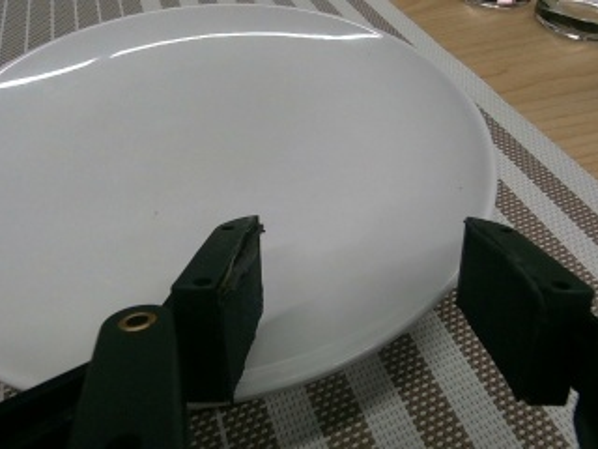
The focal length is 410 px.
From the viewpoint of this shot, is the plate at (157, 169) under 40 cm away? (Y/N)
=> Y
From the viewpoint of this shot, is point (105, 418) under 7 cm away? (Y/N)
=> Y
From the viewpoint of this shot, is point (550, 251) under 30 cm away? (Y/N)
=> Y
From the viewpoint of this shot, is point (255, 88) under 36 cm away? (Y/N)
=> Y
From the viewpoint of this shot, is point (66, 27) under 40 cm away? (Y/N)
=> Y
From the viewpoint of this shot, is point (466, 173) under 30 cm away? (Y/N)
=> Y
